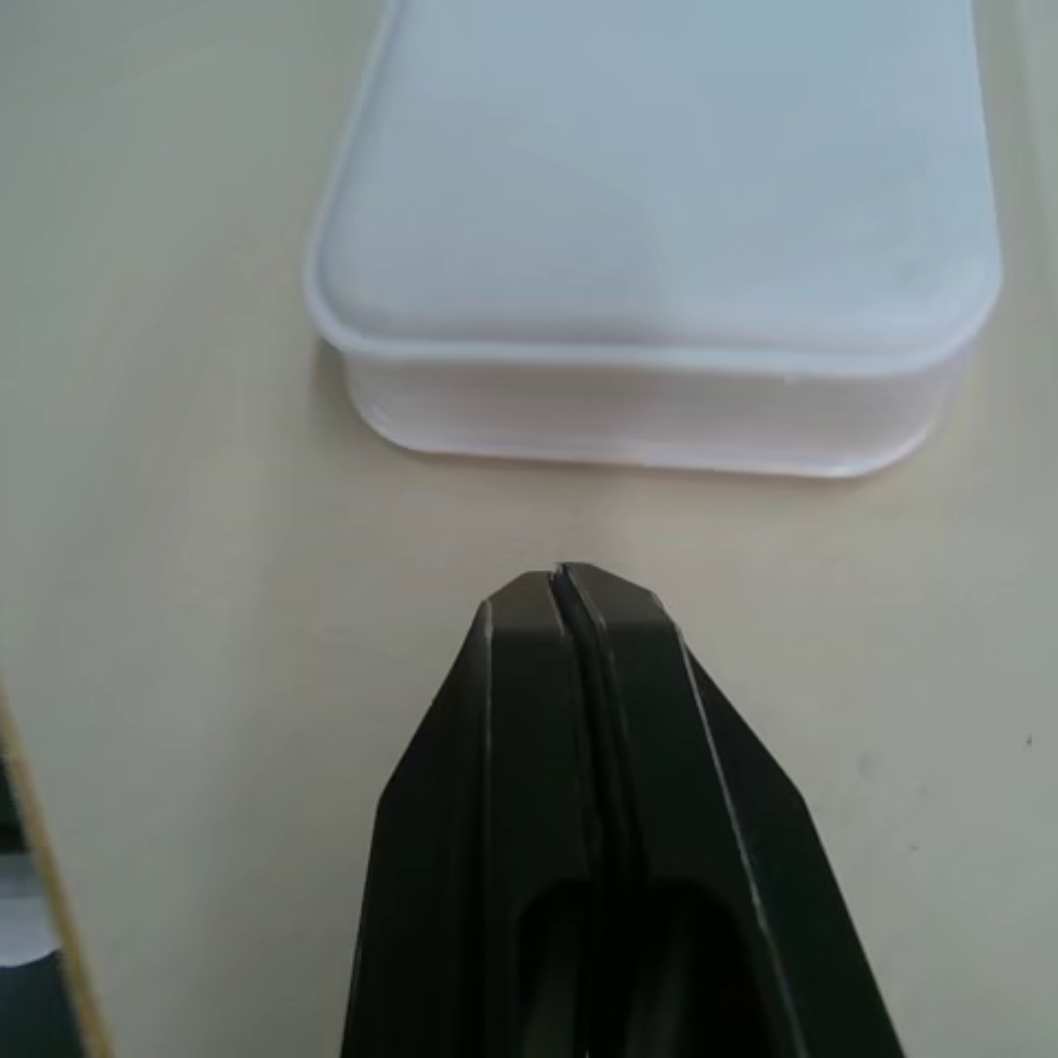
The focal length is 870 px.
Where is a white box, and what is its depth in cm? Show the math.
Location: (668, 208)
Opposite edges: (314, 239), (997, 239)
Size in pixels = 997 - 314 = 683 px
Physical size ≈ 7.9 cm
Distance = focal length · physical size / size in pixels = 870 · 7.9 / 683 = 10.1 cm
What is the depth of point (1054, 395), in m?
0.11
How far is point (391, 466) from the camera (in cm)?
12.2
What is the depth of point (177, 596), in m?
0.12
